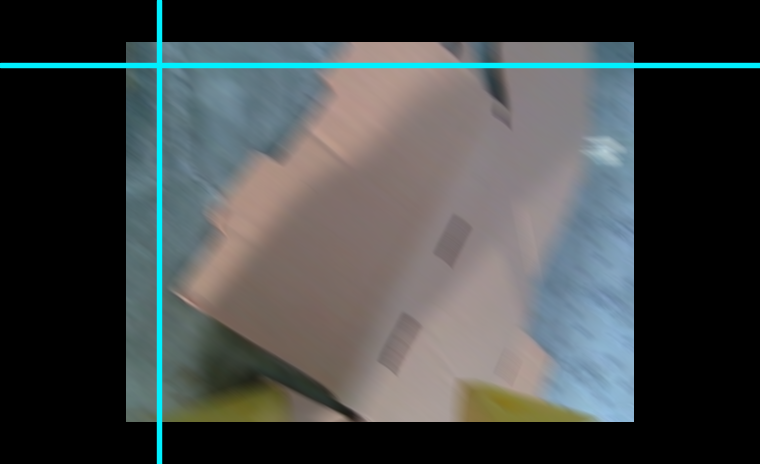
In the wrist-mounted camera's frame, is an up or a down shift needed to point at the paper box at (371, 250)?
Up.
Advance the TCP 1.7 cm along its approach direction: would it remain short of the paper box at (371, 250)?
Yes.
